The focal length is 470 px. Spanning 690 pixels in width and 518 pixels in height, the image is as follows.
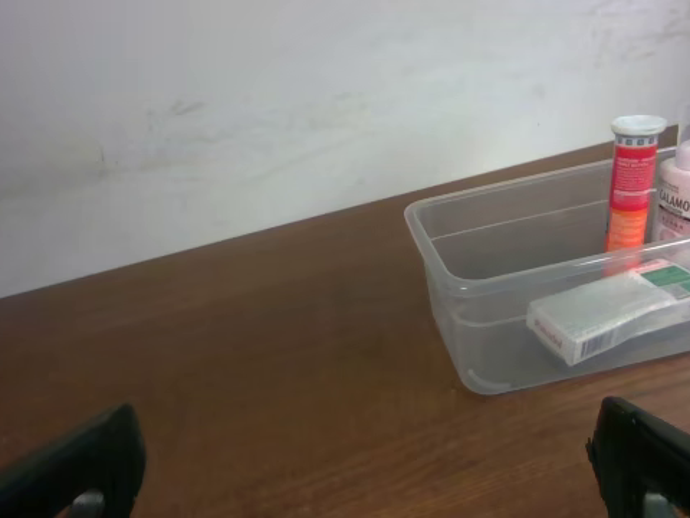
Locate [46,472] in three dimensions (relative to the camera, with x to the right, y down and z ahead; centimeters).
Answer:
(-4.4, 3.1, 7.1)

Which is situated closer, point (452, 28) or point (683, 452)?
point (683, 452)

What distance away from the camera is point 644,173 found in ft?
1.067

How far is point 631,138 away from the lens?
0.313 metres

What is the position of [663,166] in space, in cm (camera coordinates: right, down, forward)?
(24.3, -7.1, 33.9)

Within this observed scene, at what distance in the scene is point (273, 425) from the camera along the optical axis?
33.5cm

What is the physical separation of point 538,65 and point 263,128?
0.377m

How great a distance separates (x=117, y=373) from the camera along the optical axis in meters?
0.427

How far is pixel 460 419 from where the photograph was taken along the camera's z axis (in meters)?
0.305

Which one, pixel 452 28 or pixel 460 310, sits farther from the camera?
pixel 452 28

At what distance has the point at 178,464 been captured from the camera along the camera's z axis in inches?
12.72

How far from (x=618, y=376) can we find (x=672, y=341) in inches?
1.75

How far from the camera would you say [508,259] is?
1.308 ft

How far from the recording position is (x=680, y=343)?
1.005ft

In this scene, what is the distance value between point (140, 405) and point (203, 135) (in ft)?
1.081

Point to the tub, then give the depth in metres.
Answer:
(486,295), 0.270 metres

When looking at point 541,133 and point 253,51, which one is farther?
point 541,133

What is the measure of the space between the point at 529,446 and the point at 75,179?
1.848 feet
